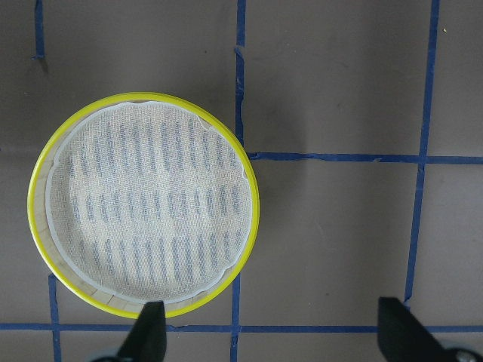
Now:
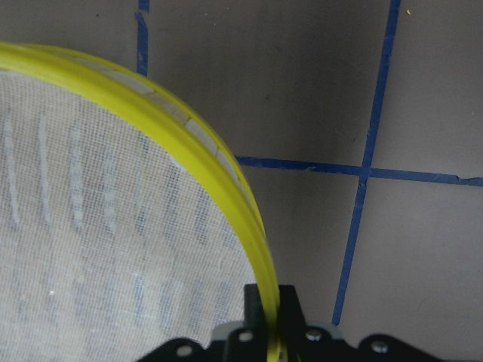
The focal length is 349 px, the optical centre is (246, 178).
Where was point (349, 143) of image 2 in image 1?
[407, 137]
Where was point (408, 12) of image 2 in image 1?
[445, 30]
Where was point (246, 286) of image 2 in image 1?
moved
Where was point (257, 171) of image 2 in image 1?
[334, 165]
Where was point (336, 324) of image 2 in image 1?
[408, 298]
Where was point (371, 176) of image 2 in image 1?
[428, 163]
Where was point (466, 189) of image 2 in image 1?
out of view
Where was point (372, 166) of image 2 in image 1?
[428, 154]
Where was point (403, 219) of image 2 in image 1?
[458, 197]
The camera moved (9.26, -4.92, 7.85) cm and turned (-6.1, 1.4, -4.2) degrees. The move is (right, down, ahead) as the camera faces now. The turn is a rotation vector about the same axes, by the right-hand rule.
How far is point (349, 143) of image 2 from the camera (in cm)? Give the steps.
Match in image 1: (407, 137)
Lens distortion: small
With the camera's turn undone = (407, 137) rotated by (6.1, -1.4, 4.2) degrees = (403, 111)
Shift in x = 403 - 349 = 54 px
Pixels from centre = 403 - 246 = 157 px
Depth = (focal length · move right - pixels from centre · move ahead) / shift = (349 · 9.26 - 157 · 7.85) / 54 = (3231.74 - 1232.45) / 54 = 1999.29 / 54 = 37.0 cm
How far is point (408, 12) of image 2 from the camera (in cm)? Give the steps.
Match in image 1: (445, 30)
Lens distortion: small
With the camera's turn undone = (445, 30) rotated by (6.1, -1.4, 4.2) degrees = (455, 2)
Shift in x = 455 - 408 = 47 px
Pixels from centre = 455 - 246 = 209 px
Depth = (focal length · move right - pixels from centre · move ahead) / shift = (349 · 9.26 - 209 · 7.85) / 47 = (3231.74 - 1640.65) / 47 = 1591.09 / 47 = 33.9 cm
